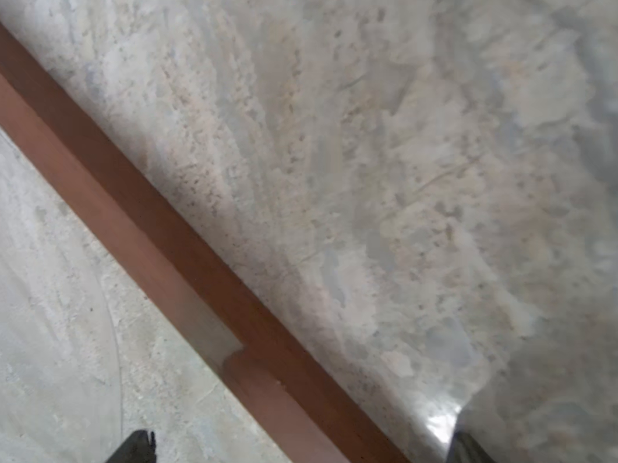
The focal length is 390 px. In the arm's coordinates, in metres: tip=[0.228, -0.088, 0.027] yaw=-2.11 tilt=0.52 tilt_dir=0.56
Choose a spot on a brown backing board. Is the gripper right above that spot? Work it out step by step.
Brown backing board: pixel (15, 78)
Spot straight below the gripper: (329, 410)
Error right in the picture ~ -0.101 m
Error up in the picture ~ 0.087 m
Picture right, in the arm's axes = (cos(yaw), sin(yaw)) = (cos(-2.11), sin(-2.11)) = (-0.513, -0.858)
Picture up, in the arm's axes = (-sin(yaw), cos(yaw)) = (0.858, -0.513)
Move = error right * picture right + error up * picture up = -0.101 * (-0.513, -0.858) + 0.087 * (0.858, -0.513) = (0.126, 0.042) m
New position = tip + move = (0.228, -0.088) + (0.126, 0.042) = (0.354, -0.046) m
Length of the move = sqrt(0.126**2 + 0.042**2) = 0.133 m
Lined up (within 0.02 m)? 0.133 >= 0.02, so no
